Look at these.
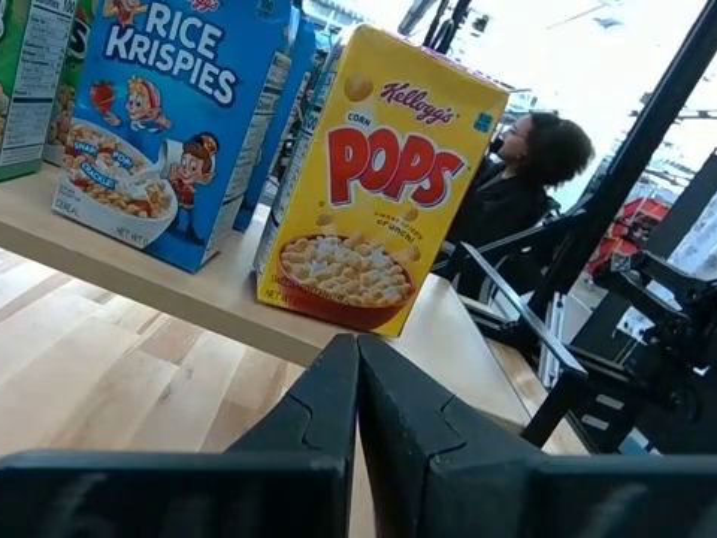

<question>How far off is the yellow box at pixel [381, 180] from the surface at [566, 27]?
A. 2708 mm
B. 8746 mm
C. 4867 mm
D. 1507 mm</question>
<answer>C</answer>
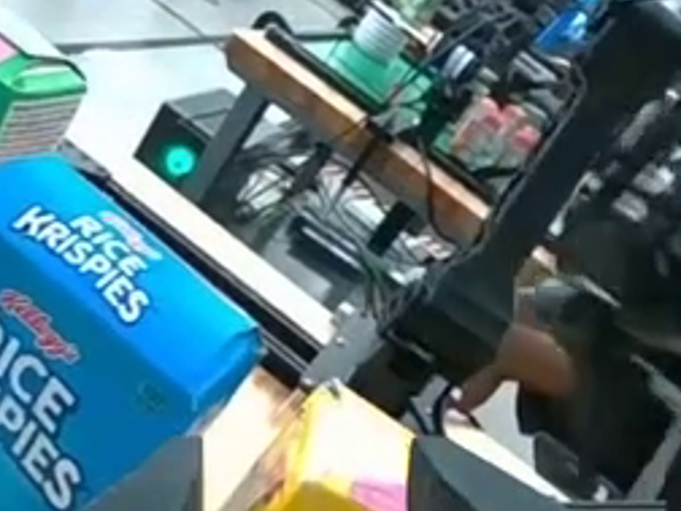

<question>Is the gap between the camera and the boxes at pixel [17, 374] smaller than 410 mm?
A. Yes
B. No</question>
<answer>A</answer>
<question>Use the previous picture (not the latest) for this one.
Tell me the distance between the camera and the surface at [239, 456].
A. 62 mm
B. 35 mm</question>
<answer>B</answer>
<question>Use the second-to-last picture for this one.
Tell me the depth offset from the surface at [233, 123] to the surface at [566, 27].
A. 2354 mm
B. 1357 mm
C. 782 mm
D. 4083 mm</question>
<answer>D</answer>
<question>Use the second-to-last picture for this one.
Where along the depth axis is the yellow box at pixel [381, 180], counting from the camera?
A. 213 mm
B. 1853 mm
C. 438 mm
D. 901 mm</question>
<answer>A</answer>
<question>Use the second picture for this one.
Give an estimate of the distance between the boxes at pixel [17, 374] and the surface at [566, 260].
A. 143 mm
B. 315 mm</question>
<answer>B</answer>
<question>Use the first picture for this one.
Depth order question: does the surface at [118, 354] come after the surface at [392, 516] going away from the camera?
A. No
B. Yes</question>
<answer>B</answer>
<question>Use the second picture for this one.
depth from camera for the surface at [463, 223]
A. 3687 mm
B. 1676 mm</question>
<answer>B</answer>
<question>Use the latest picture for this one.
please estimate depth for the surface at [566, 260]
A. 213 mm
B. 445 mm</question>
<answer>B</answer>
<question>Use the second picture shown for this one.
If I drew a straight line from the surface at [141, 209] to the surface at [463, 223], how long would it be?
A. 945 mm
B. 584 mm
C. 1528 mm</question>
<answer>A</answer>
